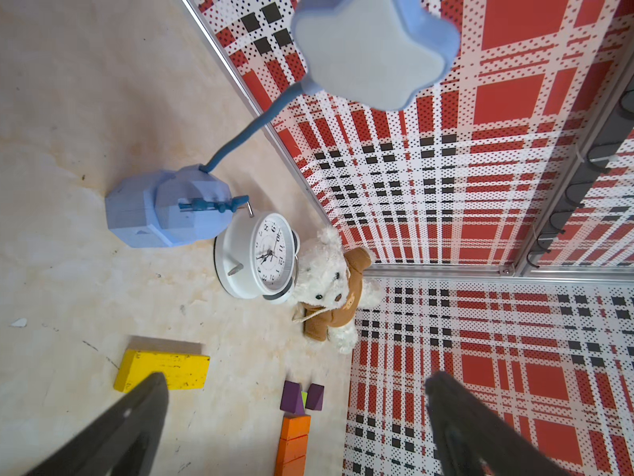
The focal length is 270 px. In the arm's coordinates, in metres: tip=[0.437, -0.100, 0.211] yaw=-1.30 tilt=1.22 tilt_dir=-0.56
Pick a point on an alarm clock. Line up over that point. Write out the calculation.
Alarm clock: pixel (256, 246)
Going straight down, the gripper lands at: (41, 346)
Gap right in the image ≈ 0.174 m
Gap up in the image ≈ 0.086 m
Image right, in the arm's axes = (cos(yaw), sin(yaw)) = (cos(-1.30), sin(-1.30)) = (0.267, -0.964)
Image up, in the arm's axes = (-sin(yaw), cos(yaw)) = (0.964, 0.267)
Move = gap right × image right + gap up × image up = 0.174 × (0.267, -0.964) + 0.086 × (0.964, 0.267) = (0.129, -0.145) m
New position = tip + move = (0.437, -0.100) + (0.129, -0.145) = (0.566, -0.245) m
Distance to move = √(0.129² + (-0.145)²) = 0.194 m
Lined up to begin with (within 0.02 m)? 0.194 ≥ 0.02, so no
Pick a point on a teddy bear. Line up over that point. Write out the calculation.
Teddy bear: pixel (333, 290)
Going straight down, the gripper lands at: (41, 346)
Gap right in the image ≈ 0.337 m
Gap up in the image ≈ 0.041 m
Image right, in the arm's axes = (cos(yaw), sin(yaw)) = (cos(-1.30), sin(-1.30)) = (0.267, -0.964)
Image up, in the arm's axes = (-sin(yaw), cos(yaw)) = (0.964, 0.267)
Move = gap right × image right + gap up × image up = 0.337 × (0.267, -0.964) + 0.041 × (0.964, 0.267) = (0.130, -0.314) m
New position = tip + move = (0.437, -0.100) + (0.130, -0.314) = (0.567, -0.414) m
Distance to move = √(0.130² + (-0.314)²) = 0.340 m
Lined up to begin with (within 0.02 m)? 0.340 ≥ 0.02, so no
